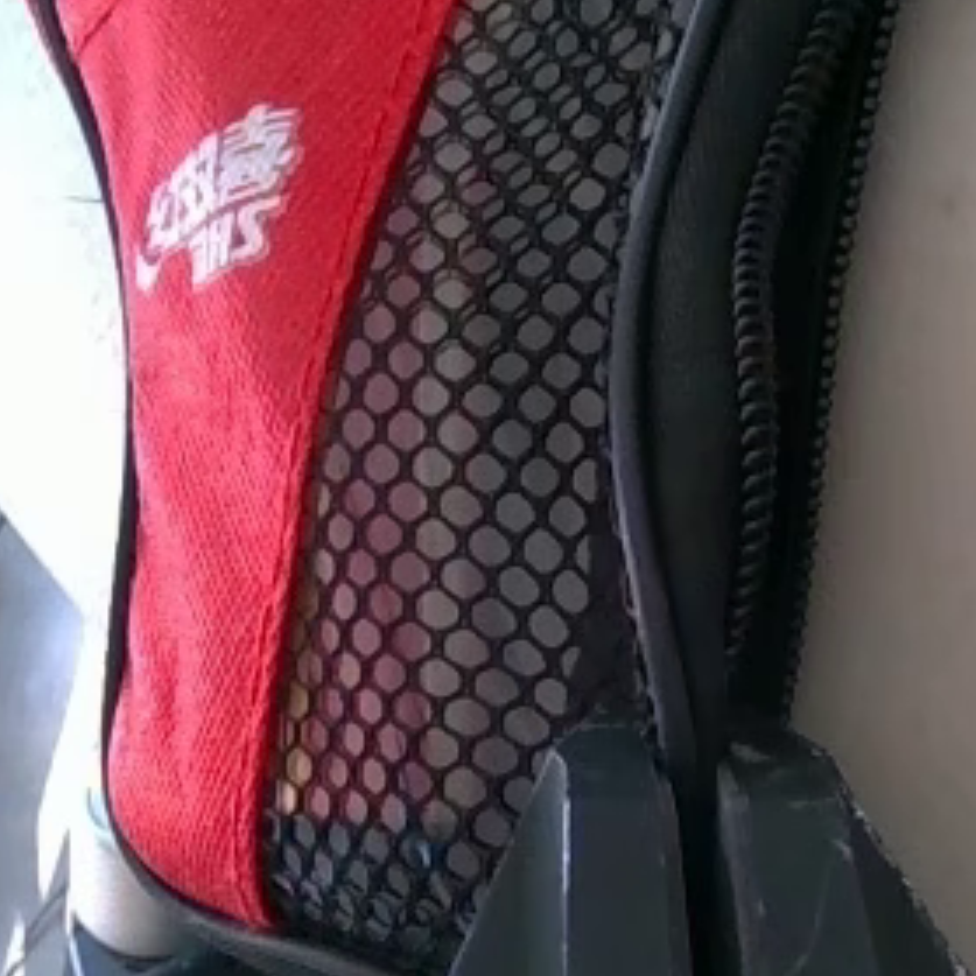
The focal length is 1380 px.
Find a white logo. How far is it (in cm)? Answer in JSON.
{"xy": [215, 211], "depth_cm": 14.5}
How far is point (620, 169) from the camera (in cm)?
12.5
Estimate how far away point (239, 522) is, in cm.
13.9
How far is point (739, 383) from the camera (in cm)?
11.3
